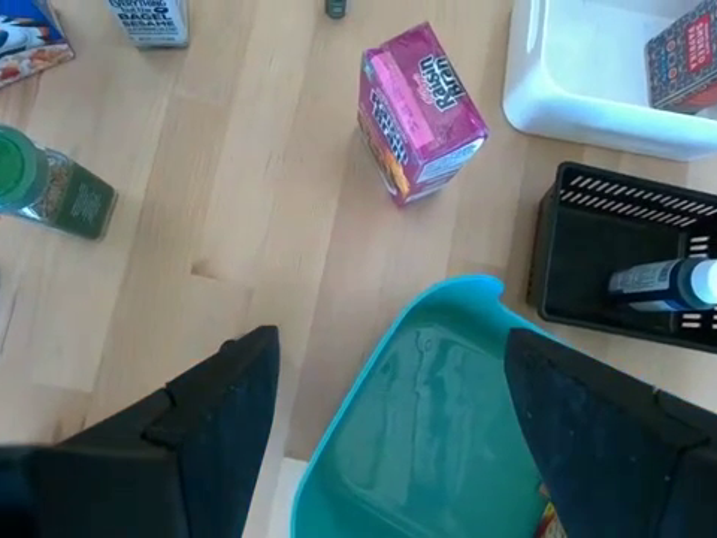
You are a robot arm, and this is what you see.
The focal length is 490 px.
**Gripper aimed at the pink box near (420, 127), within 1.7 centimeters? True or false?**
False.

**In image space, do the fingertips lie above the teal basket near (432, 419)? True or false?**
True.

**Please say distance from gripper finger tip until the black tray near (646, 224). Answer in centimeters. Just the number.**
36.7

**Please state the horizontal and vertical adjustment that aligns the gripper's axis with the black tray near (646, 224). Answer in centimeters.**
22.8 to the right, then 4.9 down

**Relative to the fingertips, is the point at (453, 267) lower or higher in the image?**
Higher.

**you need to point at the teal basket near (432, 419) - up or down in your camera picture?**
down

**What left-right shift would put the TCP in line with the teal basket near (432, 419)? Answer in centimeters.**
4.9 to the right

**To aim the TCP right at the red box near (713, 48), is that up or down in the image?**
up

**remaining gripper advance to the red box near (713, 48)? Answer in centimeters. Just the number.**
28.3

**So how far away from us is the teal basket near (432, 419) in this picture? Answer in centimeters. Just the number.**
35.7

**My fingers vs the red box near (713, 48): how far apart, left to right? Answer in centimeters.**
24.9 to the right

